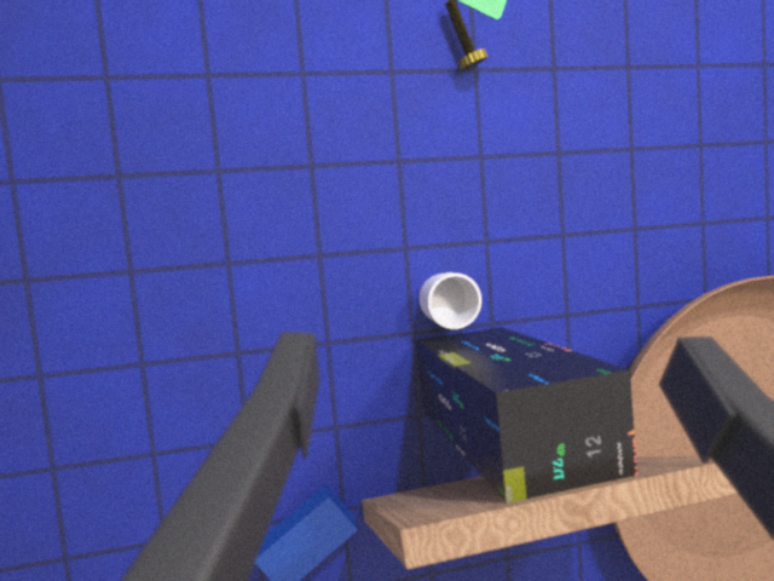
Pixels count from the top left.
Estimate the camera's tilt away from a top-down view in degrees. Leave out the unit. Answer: 12
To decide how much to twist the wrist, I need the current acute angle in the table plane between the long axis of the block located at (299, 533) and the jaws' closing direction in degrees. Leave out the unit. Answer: 39
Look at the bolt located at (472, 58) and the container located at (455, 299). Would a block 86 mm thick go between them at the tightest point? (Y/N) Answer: Y
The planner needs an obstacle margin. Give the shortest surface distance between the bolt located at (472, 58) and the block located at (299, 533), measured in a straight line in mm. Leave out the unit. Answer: 294
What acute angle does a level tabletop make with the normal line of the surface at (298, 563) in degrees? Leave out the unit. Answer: 90
